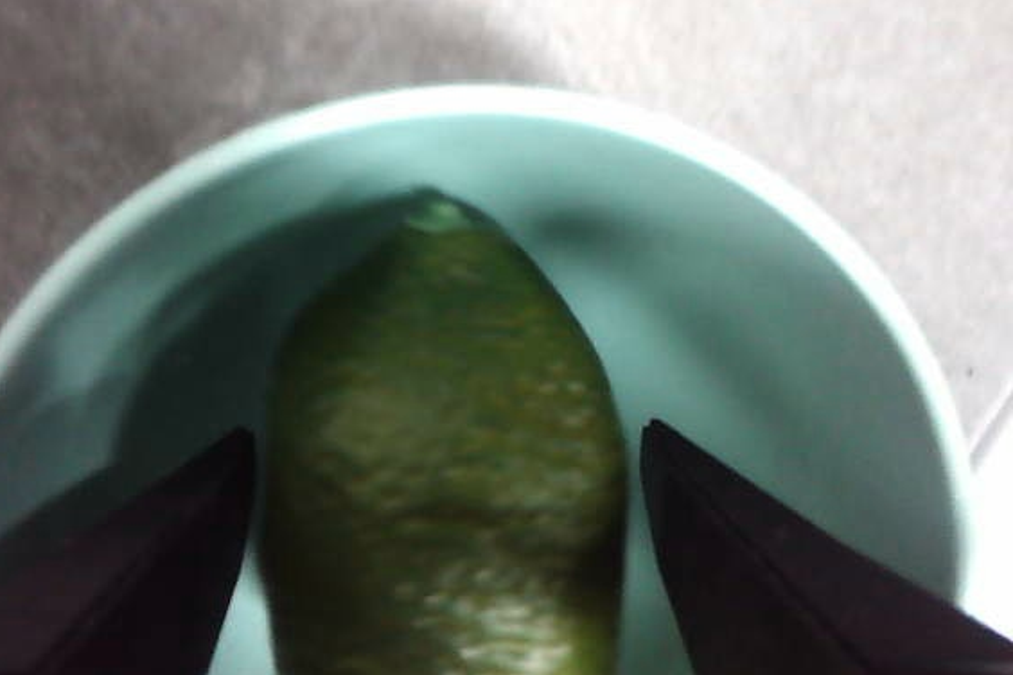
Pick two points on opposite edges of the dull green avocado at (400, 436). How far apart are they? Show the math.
True span: about 4.5 cm
Edge pixels: (266, 436), (620, 436)
Span in the image = 620 - 266 = 354 px
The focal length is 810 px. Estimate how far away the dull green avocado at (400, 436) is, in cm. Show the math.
Distance from the camera = focal length * true span / span in the image = 810 * 4.5 / 354 = 10.3 cm
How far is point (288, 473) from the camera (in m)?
0.101
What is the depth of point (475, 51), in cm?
14.6
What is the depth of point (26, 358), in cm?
8.7
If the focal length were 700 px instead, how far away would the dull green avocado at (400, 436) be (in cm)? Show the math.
Distance from the camera = focal length * true span / span in the image = 700 * 4.5 / 354 = 8.9 cm
